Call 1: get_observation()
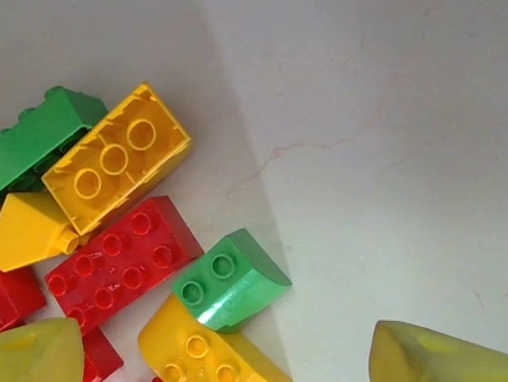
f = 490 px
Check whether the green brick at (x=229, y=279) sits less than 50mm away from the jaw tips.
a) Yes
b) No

b

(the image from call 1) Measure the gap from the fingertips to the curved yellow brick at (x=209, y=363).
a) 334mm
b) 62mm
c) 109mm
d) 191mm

c

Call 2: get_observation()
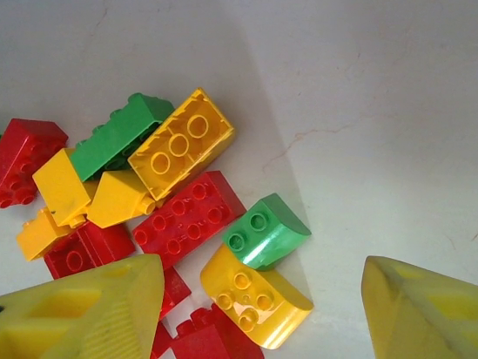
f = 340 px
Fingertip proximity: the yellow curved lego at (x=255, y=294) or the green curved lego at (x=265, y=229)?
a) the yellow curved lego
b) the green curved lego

b

